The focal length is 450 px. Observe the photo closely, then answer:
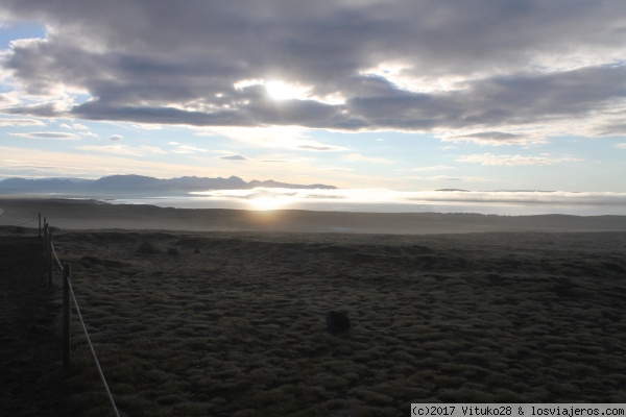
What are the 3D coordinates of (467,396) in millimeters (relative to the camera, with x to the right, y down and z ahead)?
(3482, 4233, 10172)

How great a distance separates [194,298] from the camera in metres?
19.9

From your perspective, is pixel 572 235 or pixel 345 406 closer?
pixel 345 406

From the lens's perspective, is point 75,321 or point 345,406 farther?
point 75,321

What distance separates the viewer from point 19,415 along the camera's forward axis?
350 inches

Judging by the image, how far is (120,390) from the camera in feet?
33.3

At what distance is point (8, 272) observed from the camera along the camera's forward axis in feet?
73.1

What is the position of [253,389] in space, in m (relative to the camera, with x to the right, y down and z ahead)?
(-1.38, 4.17, 10.43)

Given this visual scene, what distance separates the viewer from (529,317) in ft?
58.4

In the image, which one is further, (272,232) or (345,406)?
(272,232)

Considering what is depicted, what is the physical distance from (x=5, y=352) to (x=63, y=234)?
30276mm

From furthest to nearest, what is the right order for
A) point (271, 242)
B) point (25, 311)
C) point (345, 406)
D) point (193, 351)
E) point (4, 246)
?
point (271, 242) > point (4, 246) > point (25, 311) > point (193, 351) > point (345, 406)

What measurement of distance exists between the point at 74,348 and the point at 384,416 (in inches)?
340

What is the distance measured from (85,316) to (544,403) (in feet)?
47.3

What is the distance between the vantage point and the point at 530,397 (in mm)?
10164

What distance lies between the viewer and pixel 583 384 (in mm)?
11141

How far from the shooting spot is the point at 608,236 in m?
60.3

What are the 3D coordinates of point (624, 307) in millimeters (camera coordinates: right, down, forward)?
(13451, 4258, 19547)

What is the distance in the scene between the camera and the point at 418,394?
405 inches

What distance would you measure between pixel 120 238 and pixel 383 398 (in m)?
33.8

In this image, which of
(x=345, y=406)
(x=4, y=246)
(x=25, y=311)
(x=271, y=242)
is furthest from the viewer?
(x=271, y=242)

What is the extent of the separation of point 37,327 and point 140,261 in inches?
633

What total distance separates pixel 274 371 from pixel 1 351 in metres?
7.41
